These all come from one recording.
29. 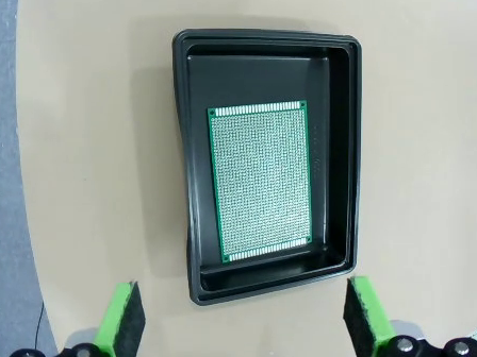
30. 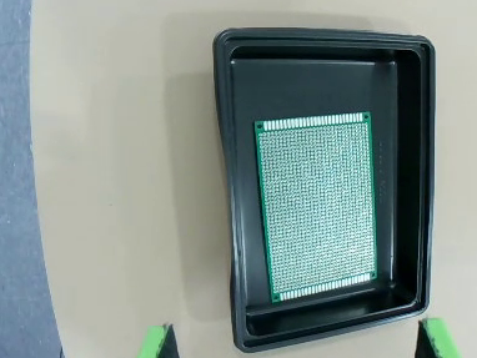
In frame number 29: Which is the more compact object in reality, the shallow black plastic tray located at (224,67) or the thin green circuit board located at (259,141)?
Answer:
the thin green circuit board
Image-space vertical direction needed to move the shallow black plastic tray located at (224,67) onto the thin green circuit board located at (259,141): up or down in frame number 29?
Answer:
down
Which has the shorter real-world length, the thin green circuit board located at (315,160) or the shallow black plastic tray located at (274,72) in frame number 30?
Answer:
the thin green circuit board
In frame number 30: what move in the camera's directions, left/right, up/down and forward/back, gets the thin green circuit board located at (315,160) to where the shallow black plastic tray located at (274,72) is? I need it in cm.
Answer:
left: 2.6 centimeters, up: 5.3 centimeters and back: 1.9 centimeters
